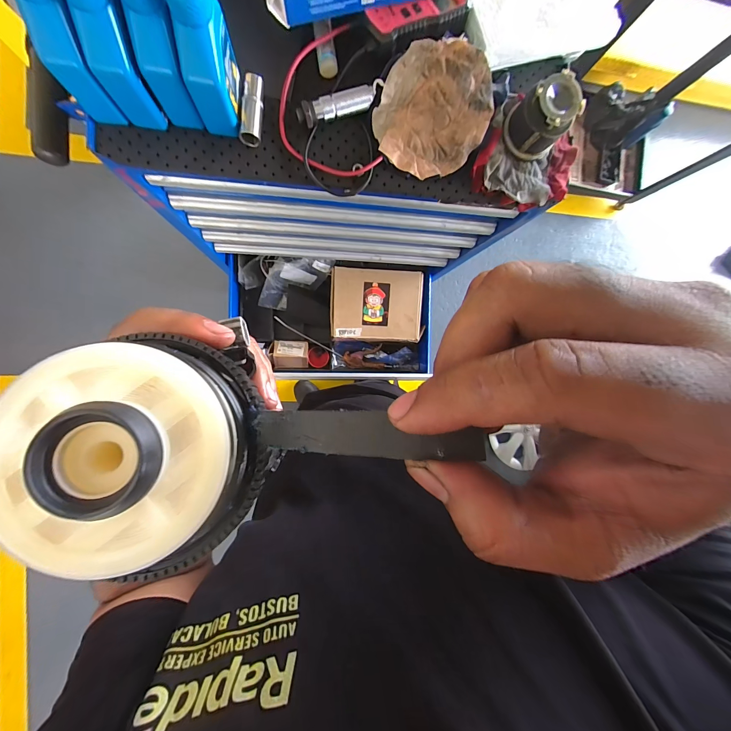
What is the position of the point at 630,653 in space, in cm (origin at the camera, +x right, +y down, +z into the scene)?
(13.8, 15.1, 16.3)

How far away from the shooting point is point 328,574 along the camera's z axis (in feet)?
0.680

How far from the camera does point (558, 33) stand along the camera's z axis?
447mm

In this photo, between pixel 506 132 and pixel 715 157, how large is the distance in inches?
54.72

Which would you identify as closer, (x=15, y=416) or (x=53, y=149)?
(x=15, y=416)

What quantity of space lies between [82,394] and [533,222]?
1990mm

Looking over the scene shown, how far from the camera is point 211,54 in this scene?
33.1 centimetres

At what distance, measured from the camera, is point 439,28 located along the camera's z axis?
421 millimetres

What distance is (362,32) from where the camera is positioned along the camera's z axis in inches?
16.73

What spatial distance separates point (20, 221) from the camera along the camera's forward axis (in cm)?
117.4

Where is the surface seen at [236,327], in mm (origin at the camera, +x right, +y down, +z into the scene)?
(-68, -20, 163)

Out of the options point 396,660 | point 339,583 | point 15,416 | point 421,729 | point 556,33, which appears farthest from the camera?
point 556,33

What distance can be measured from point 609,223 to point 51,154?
2.204m

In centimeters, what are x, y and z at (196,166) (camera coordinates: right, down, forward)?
(-22.9, -27.0, 42.2)

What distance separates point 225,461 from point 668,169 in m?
2.604

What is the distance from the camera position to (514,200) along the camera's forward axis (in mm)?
480

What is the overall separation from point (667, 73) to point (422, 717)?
2.337m

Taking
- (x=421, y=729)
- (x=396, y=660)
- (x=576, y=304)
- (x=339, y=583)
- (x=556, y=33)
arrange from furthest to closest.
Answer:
1. (x=556, y=33)
2. (x=339, y=583)
3. (x=396, y=660)
4. (x=421, y=729)
5. (x=576, y=304)

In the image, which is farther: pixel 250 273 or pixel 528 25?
pixel 250 273

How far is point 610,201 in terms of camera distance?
1.701m

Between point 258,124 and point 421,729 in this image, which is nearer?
point 421,729

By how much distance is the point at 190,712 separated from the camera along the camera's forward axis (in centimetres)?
16.6

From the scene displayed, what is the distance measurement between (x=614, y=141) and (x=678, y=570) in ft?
6.817
